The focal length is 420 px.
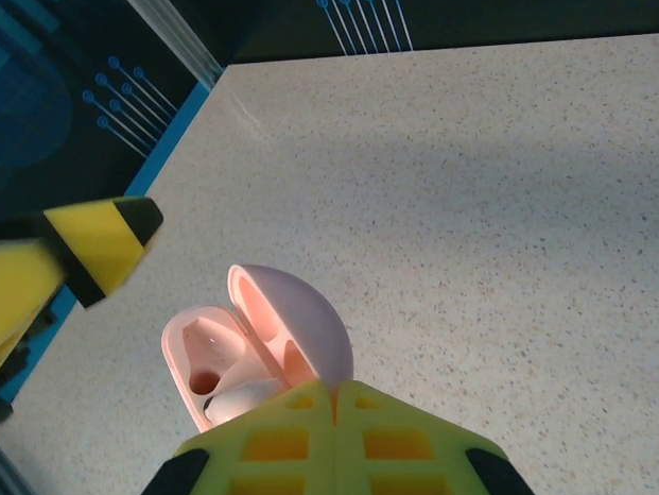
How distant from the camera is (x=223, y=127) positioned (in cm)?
68.6

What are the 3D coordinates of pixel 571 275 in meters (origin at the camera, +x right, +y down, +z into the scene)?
(0.203, 0.024, 0.347)

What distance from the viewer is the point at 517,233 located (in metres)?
0.385

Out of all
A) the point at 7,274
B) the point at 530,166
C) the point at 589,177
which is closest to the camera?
the point at 7,274

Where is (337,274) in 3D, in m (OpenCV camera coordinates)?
(0.009, 0.029, 0.450)

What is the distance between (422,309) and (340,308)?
0.086 m

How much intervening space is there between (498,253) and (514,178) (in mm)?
83

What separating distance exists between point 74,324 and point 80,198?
0.215 m

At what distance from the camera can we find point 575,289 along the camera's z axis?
341mm

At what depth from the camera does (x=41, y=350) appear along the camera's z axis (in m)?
0.625

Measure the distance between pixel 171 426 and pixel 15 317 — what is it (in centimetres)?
37.3

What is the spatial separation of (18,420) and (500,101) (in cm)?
74.8

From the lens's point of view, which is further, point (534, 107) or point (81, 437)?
point (81, 437)

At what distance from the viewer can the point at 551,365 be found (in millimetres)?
322

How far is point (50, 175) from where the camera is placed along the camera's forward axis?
25.48 inches

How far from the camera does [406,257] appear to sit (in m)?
0.423

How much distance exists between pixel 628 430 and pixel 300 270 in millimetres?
323

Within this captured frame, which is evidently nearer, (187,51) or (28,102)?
(28,102)

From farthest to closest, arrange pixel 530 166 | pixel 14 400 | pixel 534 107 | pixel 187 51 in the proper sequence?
pixel 187 51 → pixel 14 400 → pixel 534 107 → pixel 530 166

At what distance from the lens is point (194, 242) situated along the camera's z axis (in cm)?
57.9

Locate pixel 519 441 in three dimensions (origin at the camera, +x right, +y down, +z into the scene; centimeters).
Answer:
(14.2, 14.5, 30.8)

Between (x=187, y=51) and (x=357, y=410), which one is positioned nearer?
(x=357, y=410)

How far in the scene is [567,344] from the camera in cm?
32.5
